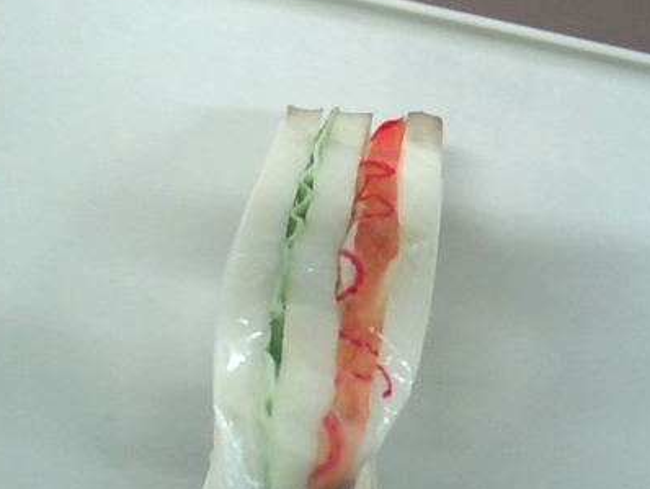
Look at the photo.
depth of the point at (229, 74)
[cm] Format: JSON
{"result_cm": 23.1}
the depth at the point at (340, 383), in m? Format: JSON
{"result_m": 0.142}
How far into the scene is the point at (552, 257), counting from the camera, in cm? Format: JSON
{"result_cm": 24.3}
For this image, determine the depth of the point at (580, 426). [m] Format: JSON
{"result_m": 0.259}
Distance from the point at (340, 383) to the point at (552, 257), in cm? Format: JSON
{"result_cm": 13.5}
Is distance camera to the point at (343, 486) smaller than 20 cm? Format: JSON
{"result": true}
